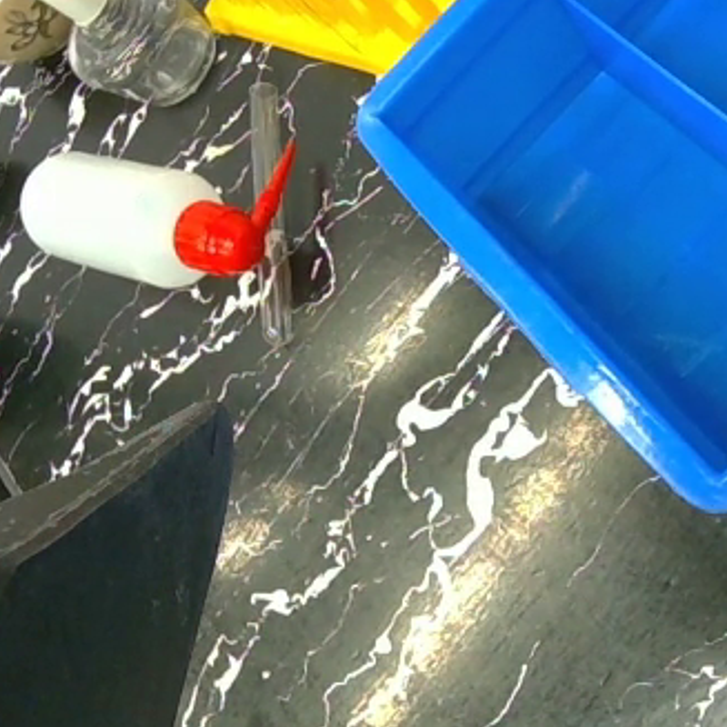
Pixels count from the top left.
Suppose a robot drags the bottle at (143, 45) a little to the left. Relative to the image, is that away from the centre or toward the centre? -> Away from the centre.
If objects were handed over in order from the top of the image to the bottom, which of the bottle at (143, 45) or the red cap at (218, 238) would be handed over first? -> The bottle.
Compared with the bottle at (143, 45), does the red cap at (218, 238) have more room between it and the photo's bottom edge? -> No.
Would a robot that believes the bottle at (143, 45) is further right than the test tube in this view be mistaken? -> Yes.
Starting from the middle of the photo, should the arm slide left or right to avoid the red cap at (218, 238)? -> Right.
